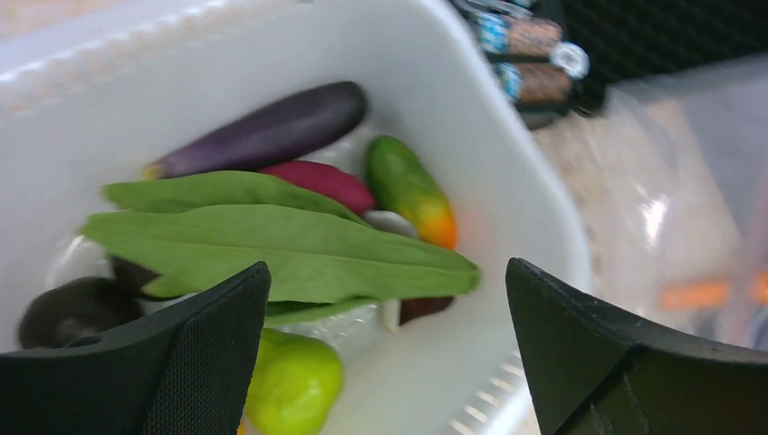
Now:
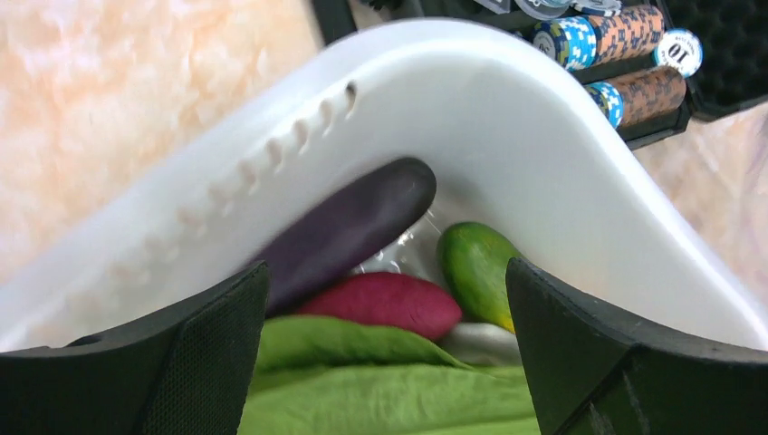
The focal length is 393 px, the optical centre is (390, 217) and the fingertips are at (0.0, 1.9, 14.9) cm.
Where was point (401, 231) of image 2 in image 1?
[337, 136]
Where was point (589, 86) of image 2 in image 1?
[497, 63]
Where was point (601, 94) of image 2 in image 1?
[506, 71]
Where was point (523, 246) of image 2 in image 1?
[428, 163]
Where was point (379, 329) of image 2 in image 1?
[306, 191]
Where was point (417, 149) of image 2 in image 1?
[355, 73]
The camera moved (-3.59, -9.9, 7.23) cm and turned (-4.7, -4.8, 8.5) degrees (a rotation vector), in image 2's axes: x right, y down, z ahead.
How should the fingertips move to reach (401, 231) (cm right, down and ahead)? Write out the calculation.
In image 1: (337, 136)
Lens distortion: small
With the camera's turn undone = (337, 136) rotated by (4.7, 4.8, -8.5) degrees = (356, 109)
Parallax in y = 109 - 231 = -122 px
Pixels from centre = 109 - 217 = -108 px
Depth = (focal length × move down - pixels from centre × move ahead) / parallax = (393 × (-9.9) - (-108) × 7.23) / (-122) = (-3890.7 - (-780.84)) / (-122) = -3109.86 / (-122) = 25.5 cm
Right of the camera = (x - centre x) × depth / focal length = (401 - 390) × 25.5 / 393 = 0.7 cm
Down from the camera = (y - centre y) × depth / focal length = (231 - 217) × 25.5 / 393 = 0.9 cm
Offset = (right, down, depth) - fingertips = (0.7, 0.9, 25.5) - (0.0, 1.9, 14.9) = (0.7, -1.0, 10.6) cm
If I closed now, would that point be between the fingertips? no
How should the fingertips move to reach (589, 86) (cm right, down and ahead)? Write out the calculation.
In image 1: (497, 63)
Lens distortion: small
With the camera's turn undone = (497, 63) rotated by (4.7, 4.8, -8.5) degrees = (510, 2)
Parallax in y = 2 - 86 = -84 px
Pixels from centre = 2 - 217 = -215 px
Depth = (focal length × move down - pixels from centre × move ahead) / parallax = (393 × (-9.9) - (-215) × 7.23) / (-84) = (-3890.7 - (-1554.45)) / (-84) = -2336.25 / (-84) = 27.8 cm
Right of the camera ≈ 14.2 cm
Down from the camera ≈ -9.4 cm
Offset = (right, down, depth) - fingertips = (14.2, -9.4, 27.8) - (0.0, 1.9, 14.9) = (14.2, -11.3, 12.9) cm
If I closed now, would that point be between the fingertips? no
